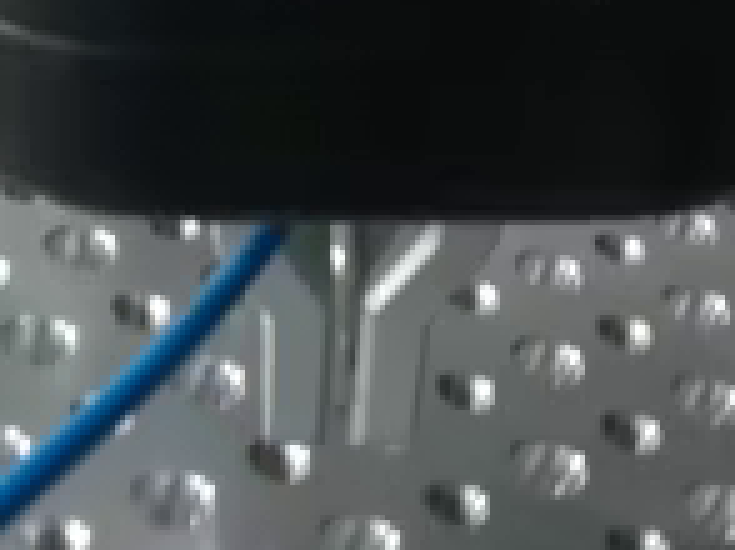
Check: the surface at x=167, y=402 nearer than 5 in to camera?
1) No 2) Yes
1)
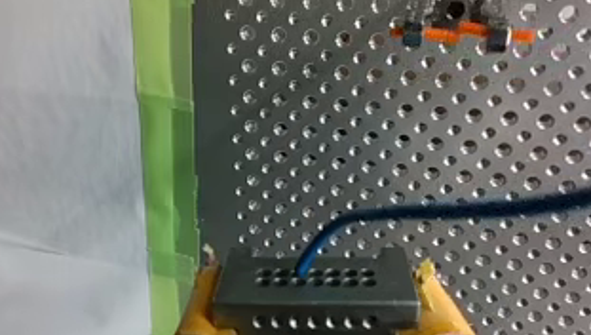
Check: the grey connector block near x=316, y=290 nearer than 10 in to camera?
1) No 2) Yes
2)
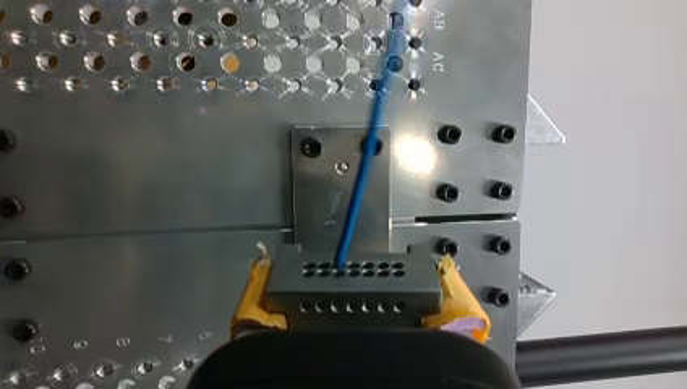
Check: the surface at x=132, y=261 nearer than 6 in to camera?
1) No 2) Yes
1)
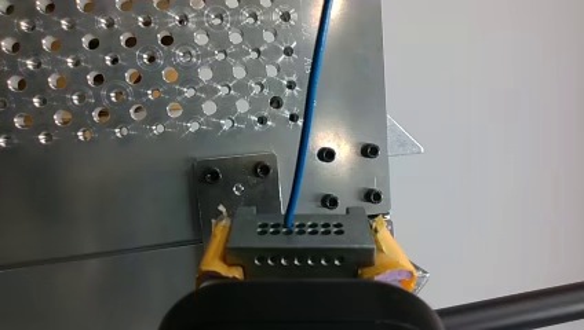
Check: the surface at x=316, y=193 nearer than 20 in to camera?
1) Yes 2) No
1)
